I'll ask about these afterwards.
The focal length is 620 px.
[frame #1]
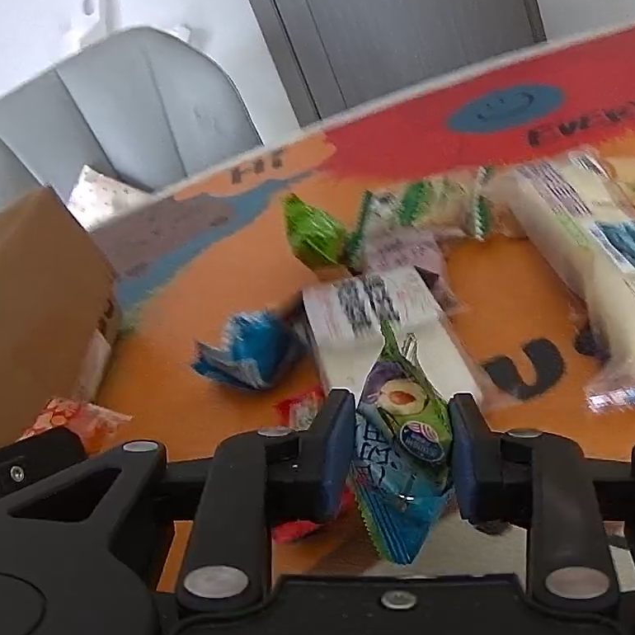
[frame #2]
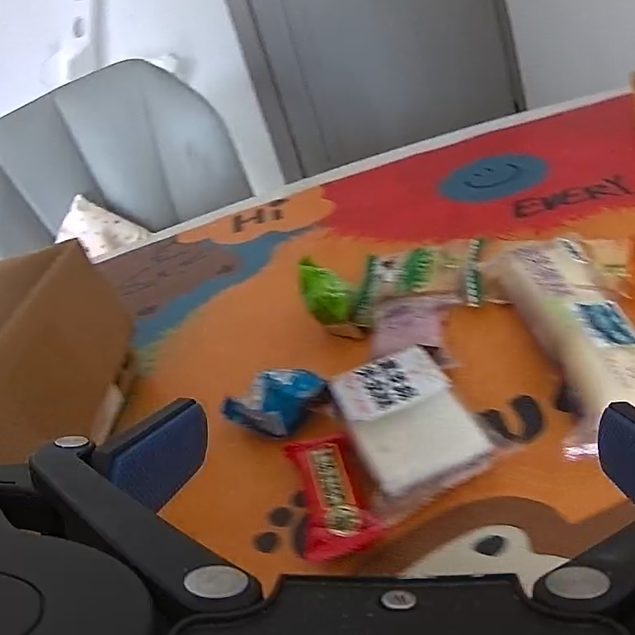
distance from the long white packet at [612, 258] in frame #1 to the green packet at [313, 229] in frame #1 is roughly 0.169 m
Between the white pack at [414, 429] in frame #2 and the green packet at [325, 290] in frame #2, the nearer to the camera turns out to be the white pack.
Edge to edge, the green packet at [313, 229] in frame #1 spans 0.029 m.
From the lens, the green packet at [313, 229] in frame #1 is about 0.327 m away.
